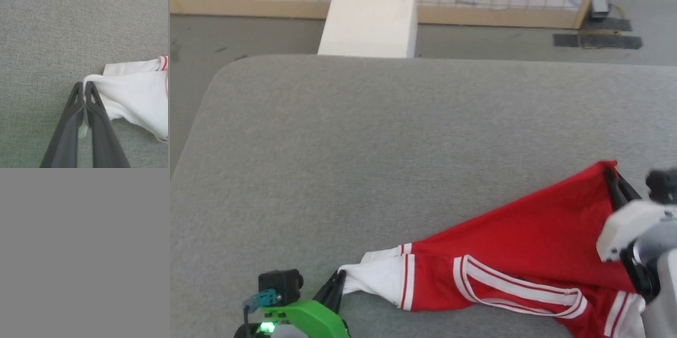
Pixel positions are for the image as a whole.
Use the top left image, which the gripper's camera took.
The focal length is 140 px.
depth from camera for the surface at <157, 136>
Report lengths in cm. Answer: About 13.2cm.
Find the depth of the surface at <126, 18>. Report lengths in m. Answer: Its depth is about 0.181m.
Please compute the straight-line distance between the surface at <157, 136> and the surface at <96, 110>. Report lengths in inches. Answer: Approximately 3.4in.
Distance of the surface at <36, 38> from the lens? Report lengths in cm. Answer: Its depth is about 13.6cm.
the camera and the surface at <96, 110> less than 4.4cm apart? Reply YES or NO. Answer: NO
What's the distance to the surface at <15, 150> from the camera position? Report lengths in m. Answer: It's roughly 0.109m from the lens.
